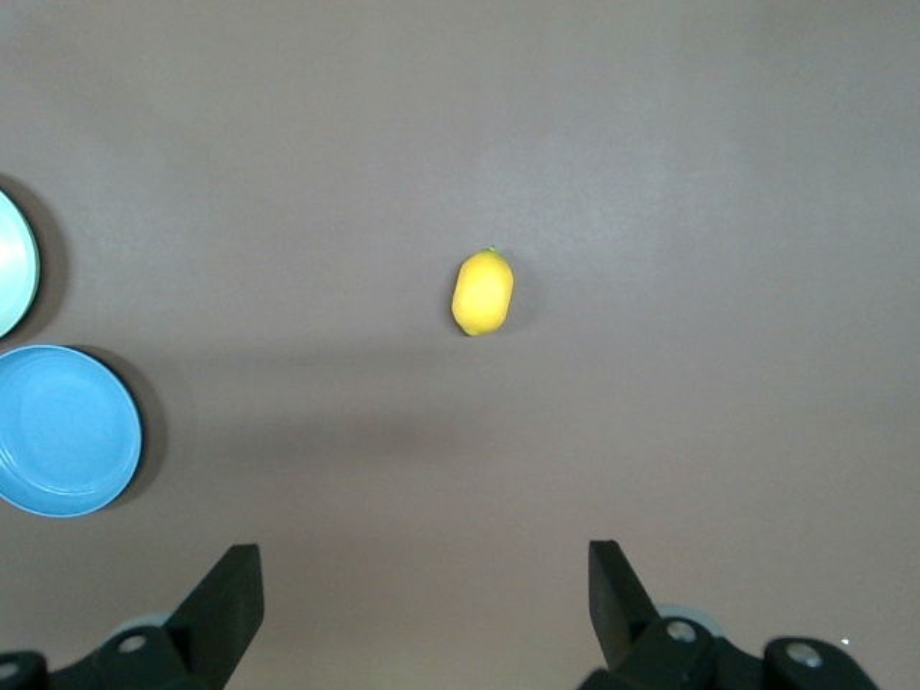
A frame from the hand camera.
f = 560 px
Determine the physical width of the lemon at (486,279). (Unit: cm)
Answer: Approximately 5.6 cm.
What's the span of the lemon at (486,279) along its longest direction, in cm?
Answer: Approximately 9.3 cm.
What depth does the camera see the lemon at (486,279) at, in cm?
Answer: Approximately 55.1 cm.
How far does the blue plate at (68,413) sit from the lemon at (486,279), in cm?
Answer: Approximately 50.3 cm.
